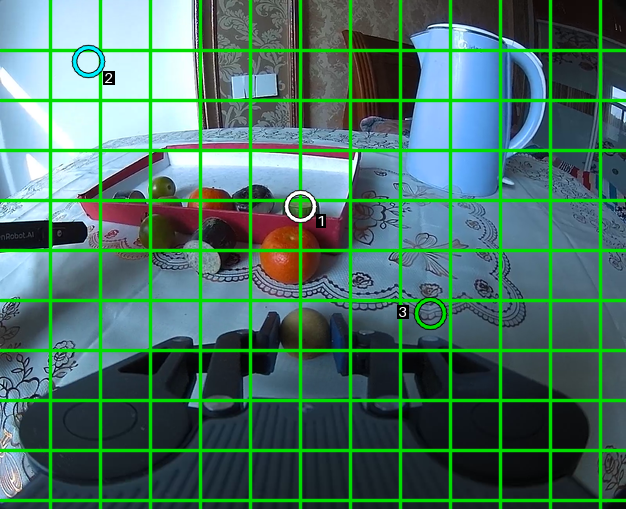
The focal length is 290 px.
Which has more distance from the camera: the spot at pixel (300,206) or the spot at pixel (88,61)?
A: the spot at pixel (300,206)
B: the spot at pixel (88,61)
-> B
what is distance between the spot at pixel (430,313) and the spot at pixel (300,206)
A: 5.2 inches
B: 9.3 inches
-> A
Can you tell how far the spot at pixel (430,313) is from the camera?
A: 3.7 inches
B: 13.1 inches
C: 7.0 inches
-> C
